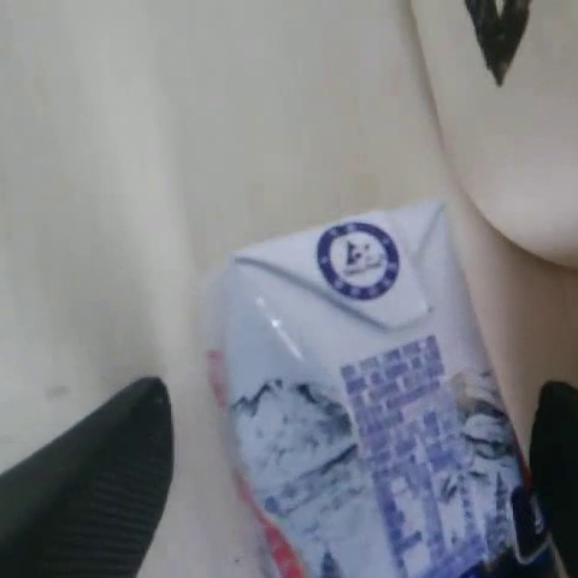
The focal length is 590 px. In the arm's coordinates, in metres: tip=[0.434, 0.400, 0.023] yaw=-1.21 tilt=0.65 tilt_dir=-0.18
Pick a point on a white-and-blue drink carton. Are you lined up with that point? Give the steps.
White-and-blue drink carton: pixel (372, 397)
Spot straight below the gripper: (355, 420)
Offset right in the picture ≈ -0.010 m (measured parallel to the ground, though from here the point appears right of the landing spot)
Offset up in the picture ≈ 0.006 m
Picture right, in the arm's axes = (cos(yaw), sin(yaw)) = (cos(-1.21), sin(-1.21)) = (0.353, -0.936)
Picture up, in the arm's axes = (-sin(yaw), cos(yaw)) = (0.936, 0.353)
Move = offset right × picture right + offset up × picture up = -0.010 × (0.353, -0.936) + 0.006 × (0.936, 0.353) = (0.002, 0.011) m
New position = tip + move = (0.434, 0.400) + (0.002, 0.011) = (0.436, 0.411) m
Distance to move = √(0.002² + 0.011²) = 0.011 m
Lined up (within 0.02 m)? 0.011 < 0.02, so yes
